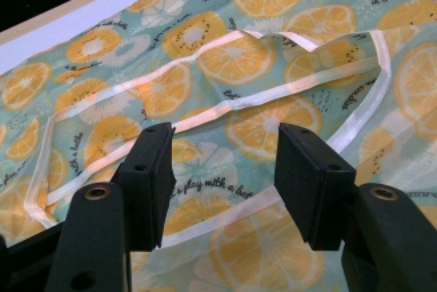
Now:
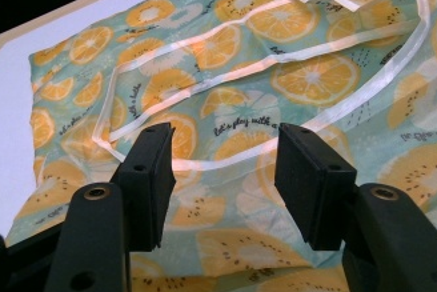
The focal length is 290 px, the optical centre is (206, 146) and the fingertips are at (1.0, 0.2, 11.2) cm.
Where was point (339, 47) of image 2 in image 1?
[298, 89]
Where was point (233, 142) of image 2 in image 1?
[184, 211]
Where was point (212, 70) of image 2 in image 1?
[161, 117]
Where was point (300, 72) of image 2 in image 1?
[258, 118]
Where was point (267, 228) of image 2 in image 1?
out of view
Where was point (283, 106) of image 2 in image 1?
[239, 162]
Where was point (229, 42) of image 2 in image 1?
[179, 84]
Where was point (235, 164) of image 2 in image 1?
[184, 243]
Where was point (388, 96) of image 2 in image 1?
[352, 156]
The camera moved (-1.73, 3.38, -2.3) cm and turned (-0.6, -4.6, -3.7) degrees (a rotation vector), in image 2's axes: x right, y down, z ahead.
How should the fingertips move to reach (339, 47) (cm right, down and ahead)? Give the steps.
Match in image 1: (298, 89)
Lens distortion: small
With the camera's turn undone = (298, 89) rotated by (0.6, 4.6, 3.7) degrees = (328, 91)
Disparity in y = 91 - 47 = 44 px
Pixels from centre = 91 - 146 = -55 px
Depth = (focal length * move down - pixels from centre * move ahead) / disparity = (290 * 3.38 - (-55) * (-2.3)) / 44 = (980.2 - 126.5) / 44 = 853.7 / 44 = 19.4 cm
Right of the camera = (x - centre x) * depth / focal length = (339 - 206) * 19.4 / 290 = 8.9 cm
Down from the camera = (y - centre y) * depth / focal length = (47 - 146) * 19.4 / 290 = -6.6 cm
Offset = (right, down, depth) - fingertips = (8.9, -6.6, 19.4) - (1.0, 0.2, 11.2) = (7.9, -6.8, 8.2) cm
Is that point where the fingertips would close? no
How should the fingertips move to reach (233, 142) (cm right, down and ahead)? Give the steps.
Match in image 1: (184, 211)
Lens distortion: small
With the camera's turn undone = (184, 211) rotated by (0.6, 4.6, 3.7) degrees = (203, 207)
Disparity in y = 207 - 142 = 65 px
Pixels from centre = 207 - 146 = 61 px
Depth = (focal length * move down - pixels from centre * move ahead) / disparity = (290 * 3.38 - 61 * (-2.3)) / 65 = (980.2 - (-140.3)) / 65 = 1120.5 / 65 = 17.2 cm
Right of the camera = (x - centre x) * depth / focal length = (233 - 206) * 17.2 / 290 = 1.6 cm
Down from the camera = (y - centre y) * depth / focal length = (142 - 146) * 17.2 / 290 = -0.2 cm
Offset = (right, down, depth) - fingertips = (1.6, -0.2, 17.2) - (1.0, 0.2, 11.2) = (0.6, -0.4, 6.0) cm
Is that point where the fingertips would close? no
